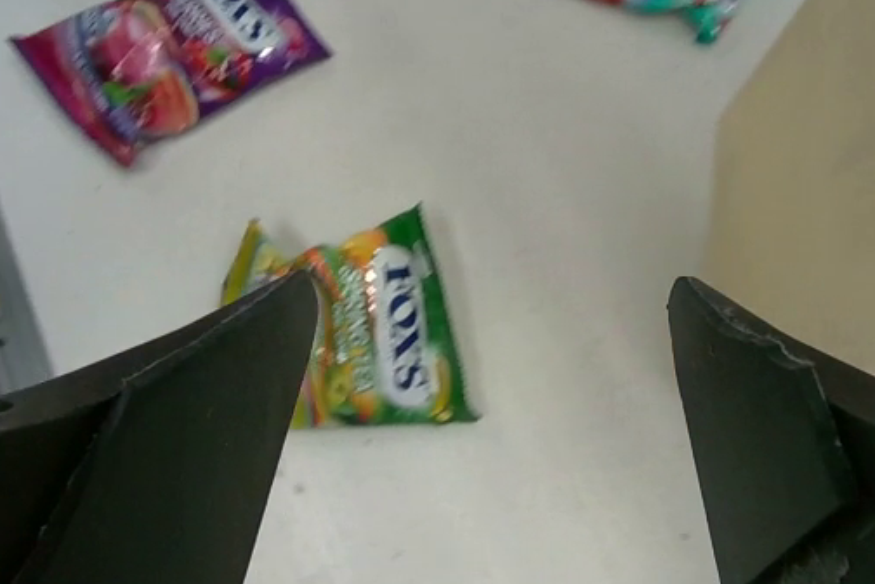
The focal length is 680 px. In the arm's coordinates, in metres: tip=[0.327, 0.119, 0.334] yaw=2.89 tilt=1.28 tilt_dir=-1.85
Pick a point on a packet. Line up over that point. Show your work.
Packet: at (146, 63)
Spot straight below the gripper: (454, 422)
Error right in the picture ≈ -0.221 m
Error up in the picture ≈ 0.227 m
Picture right, in the arm's axes = (cos(yaw), sin(yaw)) = (cos(2.89), sin(2.89)) = (-0.969, 0.249)
Picture up, in the arm's axes = (-sin(yaw), cos(yaw)) = (-0.249, -0.969)
Move = error right · picture right + error up · picture up = -0.221 · (-0.969, 0.249) + 0.227 · (-0.249, -0.969) = (0.158, -0.275) m
New position = tip + move = (0.327, 0.119) + (0.158, -0.275) = (0.485, -0.156) m
Distance to move = √(0.158² + (-0.275)²) = 0.317 m
Lined up already (within 0.02 m)? 0.317 ≥ 0.02, so no
